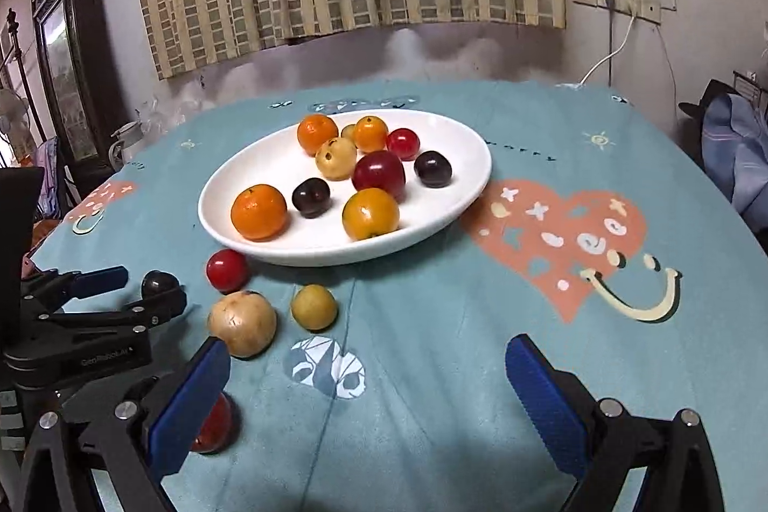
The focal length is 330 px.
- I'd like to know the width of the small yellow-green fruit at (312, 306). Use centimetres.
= 2.5
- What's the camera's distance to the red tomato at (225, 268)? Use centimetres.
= 21.0
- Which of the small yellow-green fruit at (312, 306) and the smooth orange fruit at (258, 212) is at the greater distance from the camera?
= smooth orange fruit
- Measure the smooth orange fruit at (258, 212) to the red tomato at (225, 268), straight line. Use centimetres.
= 4.8
